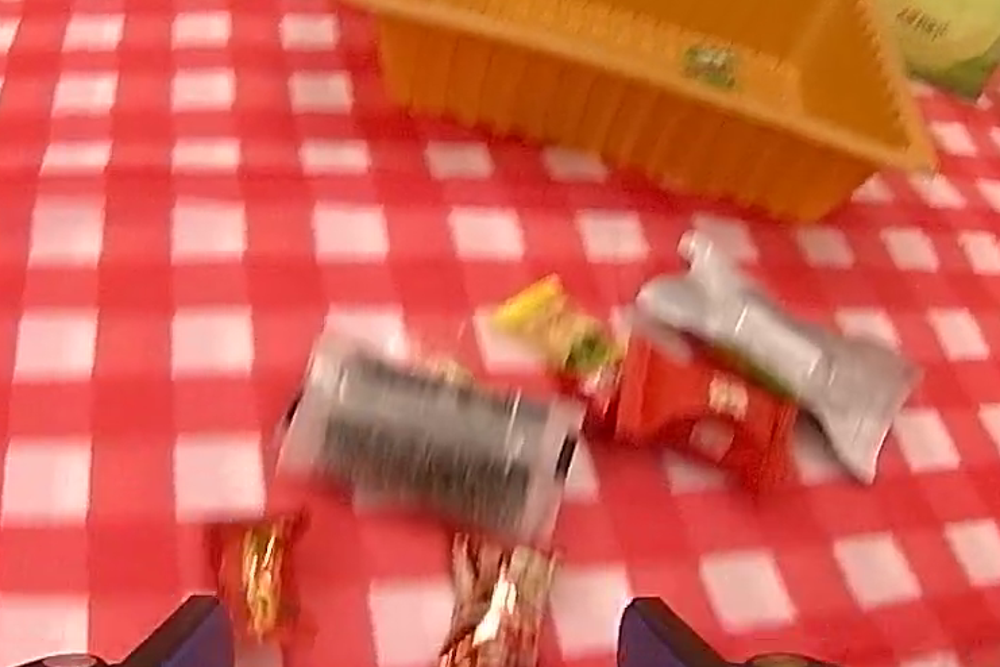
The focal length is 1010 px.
Longest side of the red snack seen at [698, 409] — how long, in centimetres?
6 centimetres
Determine whether the red snack seen at [698, 409] is narrower than 5 centimetres.
yep
